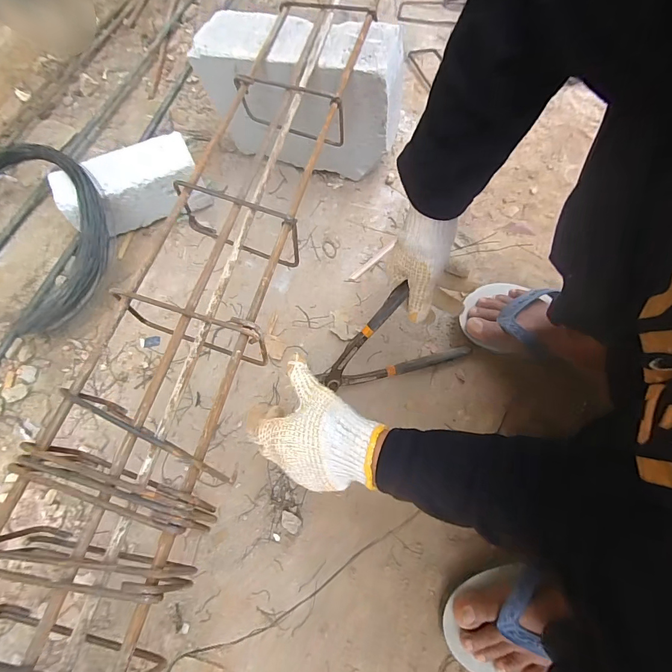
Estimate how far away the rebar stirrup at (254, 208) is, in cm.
40.4
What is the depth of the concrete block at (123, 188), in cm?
58.3
